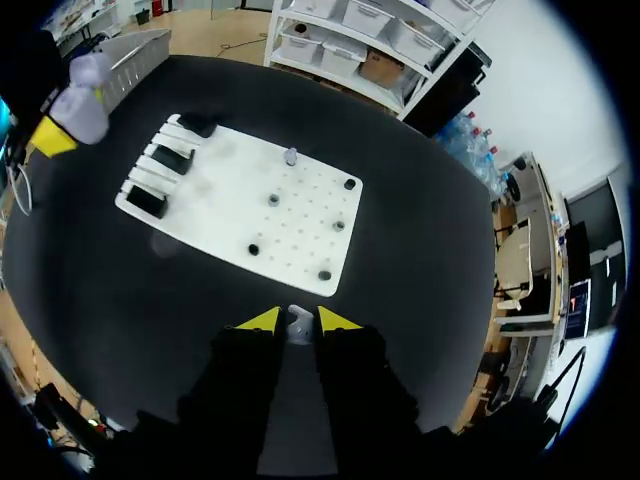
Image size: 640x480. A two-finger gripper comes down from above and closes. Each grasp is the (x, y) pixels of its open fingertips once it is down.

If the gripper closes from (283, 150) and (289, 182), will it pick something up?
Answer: Yes

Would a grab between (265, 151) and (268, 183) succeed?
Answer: No

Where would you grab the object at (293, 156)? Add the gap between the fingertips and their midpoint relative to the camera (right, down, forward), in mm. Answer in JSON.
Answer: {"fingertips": [[273, 161], [301, 169]], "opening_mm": 36, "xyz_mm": [-23, -81, 243]}

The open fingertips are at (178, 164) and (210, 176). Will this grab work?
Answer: No

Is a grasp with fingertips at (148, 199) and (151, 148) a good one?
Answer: No

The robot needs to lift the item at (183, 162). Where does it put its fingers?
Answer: [[167, 179], [184, 150]]

